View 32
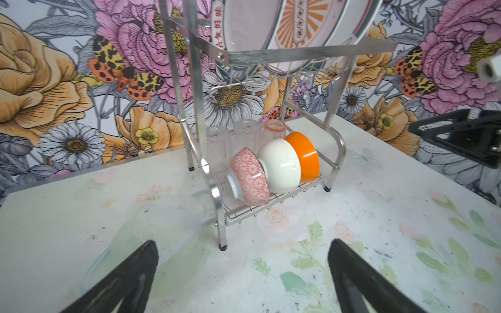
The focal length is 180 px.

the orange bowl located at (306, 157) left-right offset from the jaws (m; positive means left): -0.132
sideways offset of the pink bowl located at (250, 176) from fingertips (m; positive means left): -0.015
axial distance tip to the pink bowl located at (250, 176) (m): 0.199
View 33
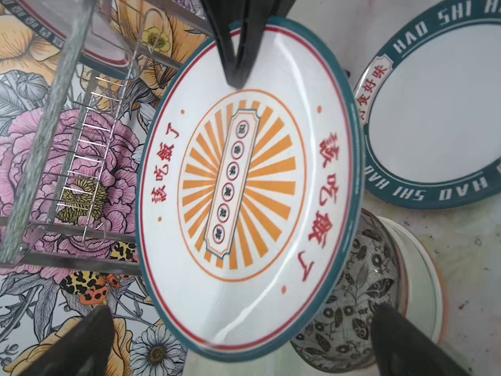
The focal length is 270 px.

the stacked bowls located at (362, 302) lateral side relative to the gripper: right
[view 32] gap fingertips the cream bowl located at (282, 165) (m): 0.257
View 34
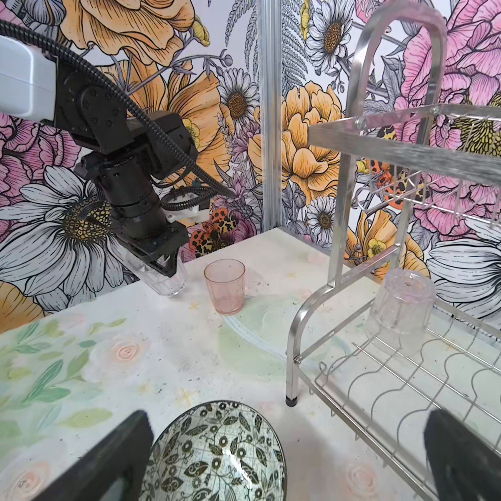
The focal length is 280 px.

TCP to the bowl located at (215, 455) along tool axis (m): 0.108
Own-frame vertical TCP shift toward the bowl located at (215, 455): down
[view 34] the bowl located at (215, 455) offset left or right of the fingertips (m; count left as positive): 0.069
